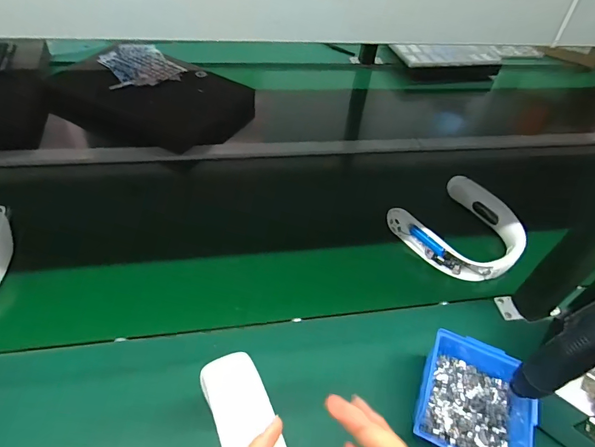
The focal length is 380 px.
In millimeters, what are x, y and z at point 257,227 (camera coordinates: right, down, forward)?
(-101, 9, 964)

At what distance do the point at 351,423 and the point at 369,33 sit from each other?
1.25 m

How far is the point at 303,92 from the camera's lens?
1.36m

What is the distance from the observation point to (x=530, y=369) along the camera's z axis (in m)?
0.35

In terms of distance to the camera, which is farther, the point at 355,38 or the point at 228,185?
the point at 355,38

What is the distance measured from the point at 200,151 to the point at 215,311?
398 millimetres

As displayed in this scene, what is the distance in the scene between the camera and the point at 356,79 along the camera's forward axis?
1.33 meters

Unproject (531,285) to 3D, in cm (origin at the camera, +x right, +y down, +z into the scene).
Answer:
(36.3, 9.7, 59.3)

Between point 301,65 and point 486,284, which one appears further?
point 301,65

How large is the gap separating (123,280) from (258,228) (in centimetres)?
37.8

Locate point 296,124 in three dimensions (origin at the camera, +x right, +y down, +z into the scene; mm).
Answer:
(-2, -366, 1422)

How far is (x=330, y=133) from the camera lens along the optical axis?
1447mm

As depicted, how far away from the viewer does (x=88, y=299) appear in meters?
0.65

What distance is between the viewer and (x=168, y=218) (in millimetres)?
868

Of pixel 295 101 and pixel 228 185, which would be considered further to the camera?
pixel 295 101

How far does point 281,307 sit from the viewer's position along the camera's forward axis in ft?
2.25

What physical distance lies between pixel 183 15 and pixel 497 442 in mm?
1384

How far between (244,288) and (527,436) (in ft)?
1.47

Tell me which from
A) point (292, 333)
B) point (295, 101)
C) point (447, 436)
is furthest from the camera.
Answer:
point (295, 101)

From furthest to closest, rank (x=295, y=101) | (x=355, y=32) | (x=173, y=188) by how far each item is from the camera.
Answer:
(x=295, y=101), (x=355, y=32), (x=173, y=188)

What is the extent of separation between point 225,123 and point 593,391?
862mm

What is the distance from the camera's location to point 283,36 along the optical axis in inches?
51.65

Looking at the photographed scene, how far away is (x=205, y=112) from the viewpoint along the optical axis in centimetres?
90.1
